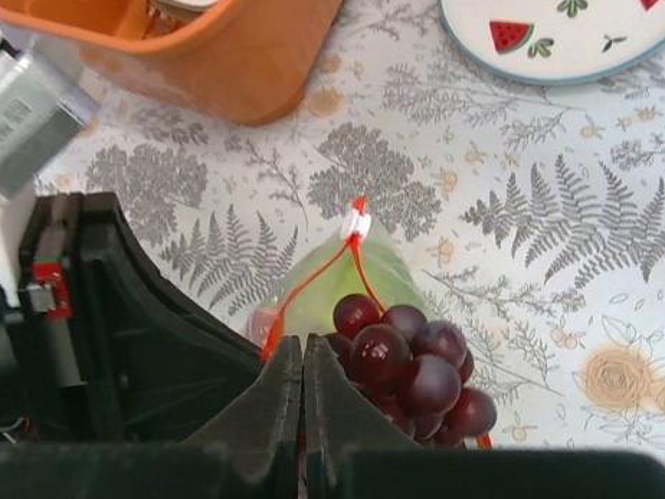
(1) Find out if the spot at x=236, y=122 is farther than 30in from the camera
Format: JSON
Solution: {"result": false}
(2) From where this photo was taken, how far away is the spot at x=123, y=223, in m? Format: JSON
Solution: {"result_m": 0.216}
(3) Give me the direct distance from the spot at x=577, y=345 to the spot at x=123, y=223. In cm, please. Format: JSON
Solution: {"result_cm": 33.2}
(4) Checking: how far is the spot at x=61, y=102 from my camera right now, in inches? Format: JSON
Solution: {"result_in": 6.1}
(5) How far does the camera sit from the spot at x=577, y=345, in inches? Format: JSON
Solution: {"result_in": 16.1}
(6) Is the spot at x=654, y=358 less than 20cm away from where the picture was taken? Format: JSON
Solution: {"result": false}
